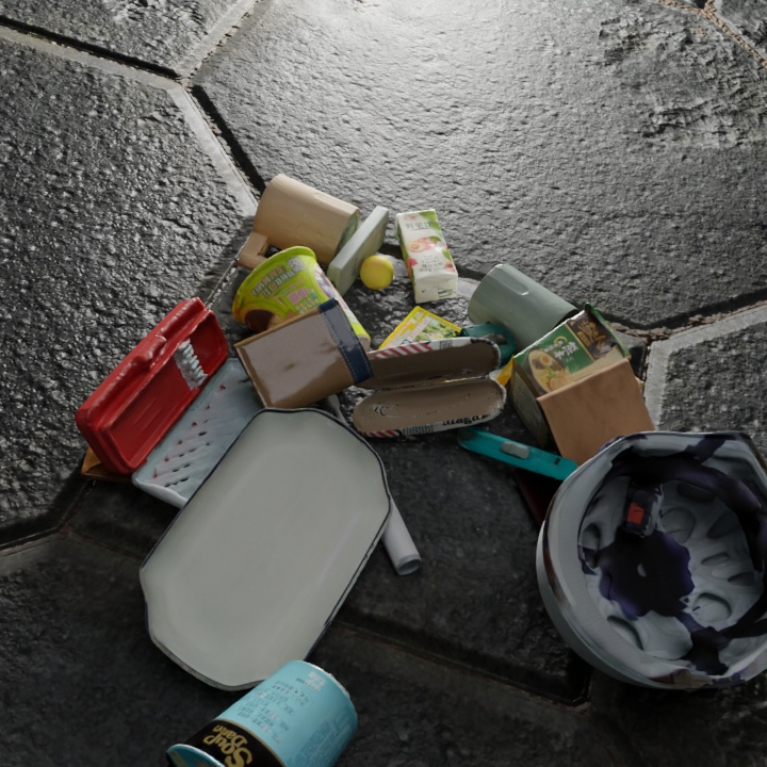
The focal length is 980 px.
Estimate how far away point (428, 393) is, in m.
0.965
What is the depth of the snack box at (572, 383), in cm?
104.5
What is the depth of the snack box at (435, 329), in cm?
108.3
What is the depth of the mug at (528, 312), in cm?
113.3
